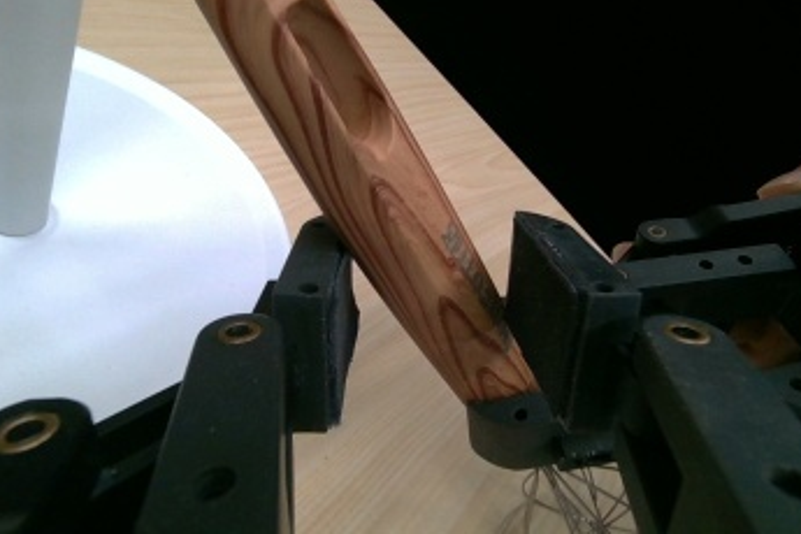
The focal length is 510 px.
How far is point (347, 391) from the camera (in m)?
0.221
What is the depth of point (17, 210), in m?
0.164
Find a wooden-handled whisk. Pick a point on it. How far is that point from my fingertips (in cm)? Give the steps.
Where the fingertips would meet: at (444, 264), depth ~ 11.2 cm
Wooden-handled whisk: at (372, 175), depth ~ 8.5 cm
Forward = object depth - fingertip depth = 8.5 - 11.2 = -2.7 cm
Right of the fingertips ~ -1.4 cm
Down from the fingertips ~ -1.5 cm
Distance = sqrt(forward**2 + right**2 + down**2) = sqrt((-2.7)**2 + (-1.4)**2 + (-1.5)**2) = 3.4 cm
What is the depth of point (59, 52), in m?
0.131
